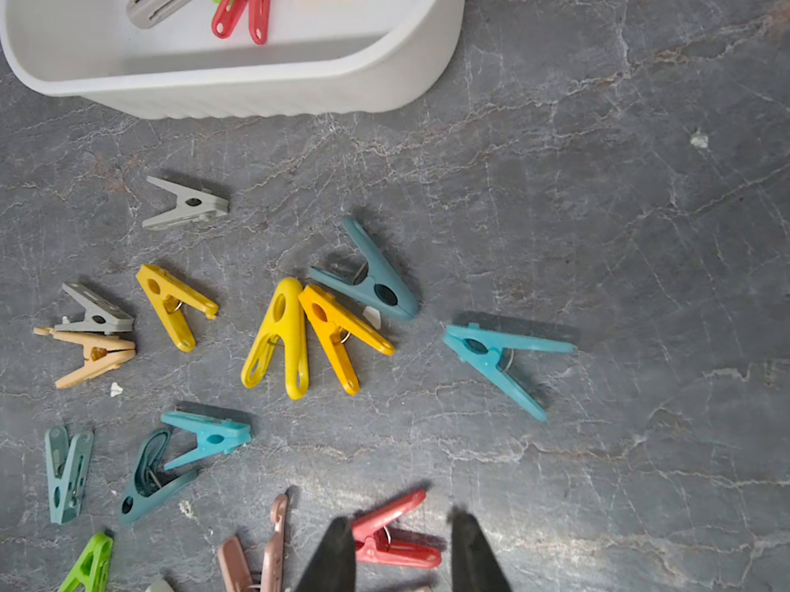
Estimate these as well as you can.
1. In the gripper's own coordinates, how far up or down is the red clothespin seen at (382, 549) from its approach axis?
down by 11.0 cm
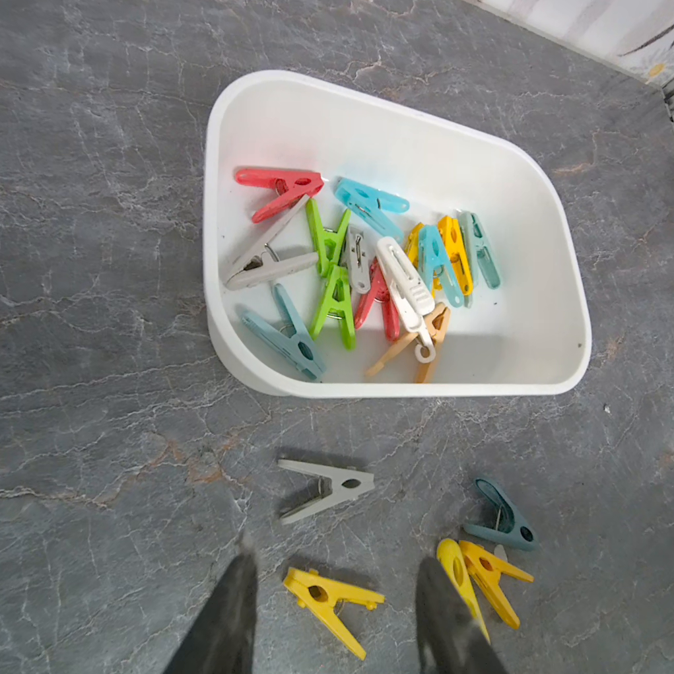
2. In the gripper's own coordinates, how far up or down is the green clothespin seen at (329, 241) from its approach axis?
up by 0.4 cm
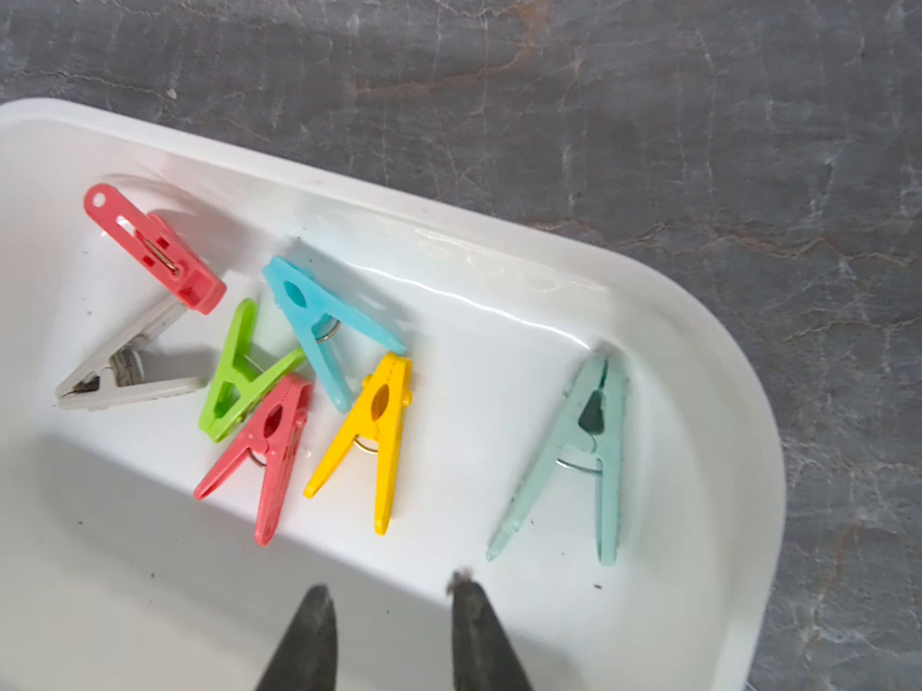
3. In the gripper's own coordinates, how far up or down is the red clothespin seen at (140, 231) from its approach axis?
up by 2.6 cm
